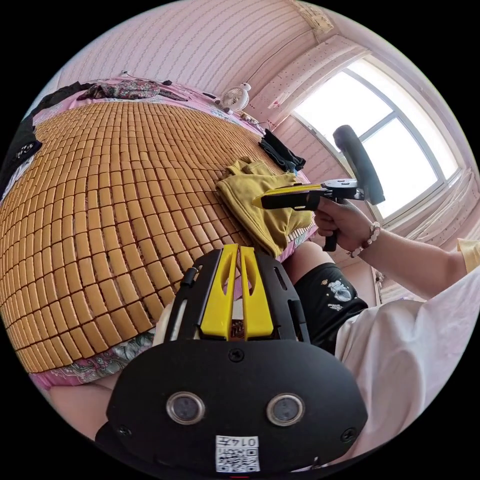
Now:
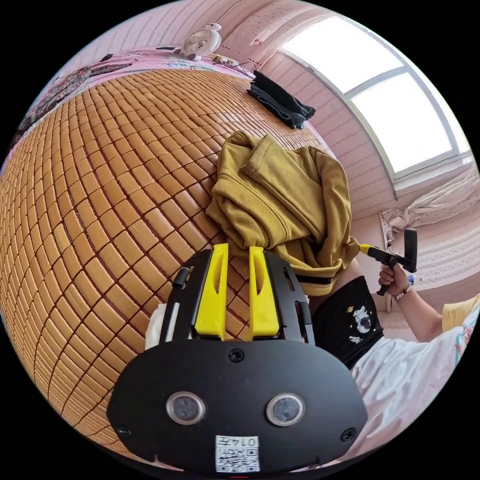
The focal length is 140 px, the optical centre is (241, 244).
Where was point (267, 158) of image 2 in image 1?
[257, 168]
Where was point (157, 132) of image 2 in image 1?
[203, 146]
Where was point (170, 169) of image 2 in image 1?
[207, 162]
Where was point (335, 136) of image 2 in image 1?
hidden
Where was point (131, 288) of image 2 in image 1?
[174, 186]
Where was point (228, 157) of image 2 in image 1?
[237, 164]
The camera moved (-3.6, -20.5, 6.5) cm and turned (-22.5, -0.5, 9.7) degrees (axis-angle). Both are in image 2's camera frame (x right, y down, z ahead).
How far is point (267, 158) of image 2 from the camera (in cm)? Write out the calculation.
In image 1: (257, 168)
Lens distortion: too large to triangulate
Estimated depth ~ 17.7 cm
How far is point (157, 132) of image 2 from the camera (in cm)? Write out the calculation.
In image 1: (203, 146)
Lens distortion: too large to triangulate
Estimated depth ~ 15.3 cm
